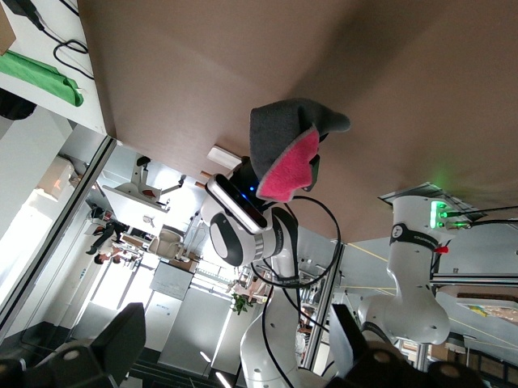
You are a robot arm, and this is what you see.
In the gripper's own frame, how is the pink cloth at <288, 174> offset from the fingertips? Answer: 5.1 centimeters right; 5.7 centimeters up; 27.5 centimeters forward
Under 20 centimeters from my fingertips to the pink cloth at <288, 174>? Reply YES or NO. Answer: NO
